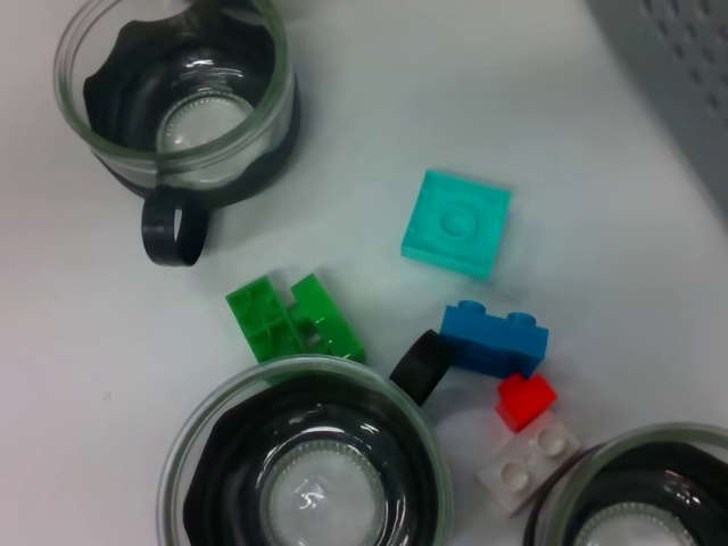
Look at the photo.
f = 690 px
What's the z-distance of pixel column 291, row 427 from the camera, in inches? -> 8.1in.
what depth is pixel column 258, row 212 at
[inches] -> 10.2in.
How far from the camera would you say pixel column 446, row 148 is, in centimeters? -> 26.4cm.
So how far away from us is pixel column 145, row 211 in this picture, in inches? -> 8.8in.
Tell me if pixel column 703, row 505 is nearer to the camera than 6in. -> No.
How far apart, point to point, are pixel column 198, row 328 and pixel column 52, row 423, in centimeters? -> 5.7cm.
